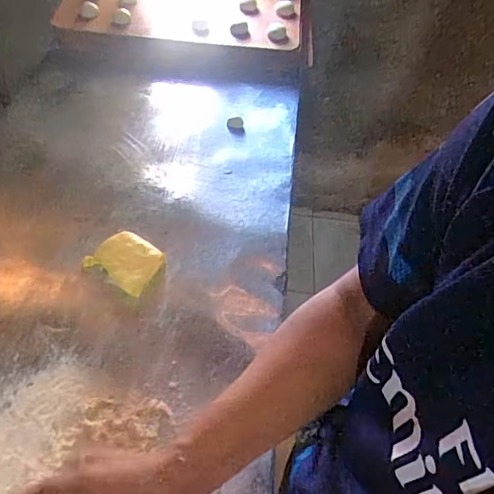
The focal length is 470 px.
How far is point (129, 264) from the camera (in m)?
0.756
